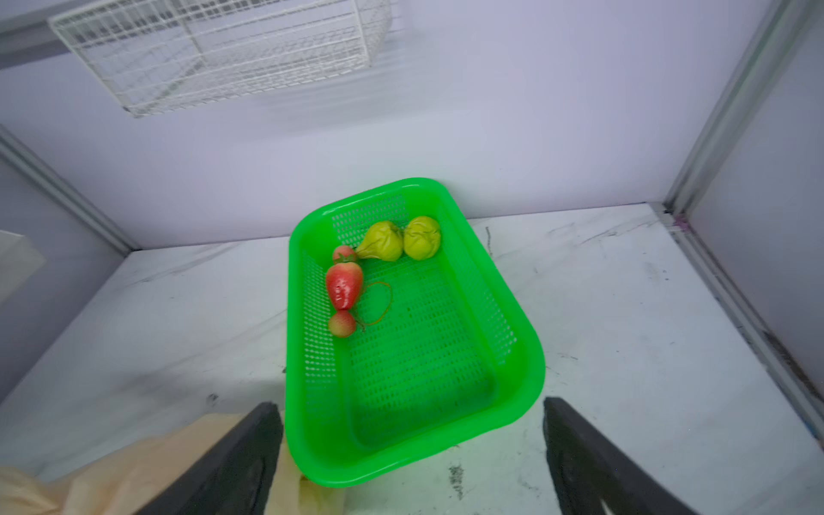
> Does a 53 cm opening suffice to grasp the green basket at (530, 356) across its width? Write 1 for yes and 0 for no.
1
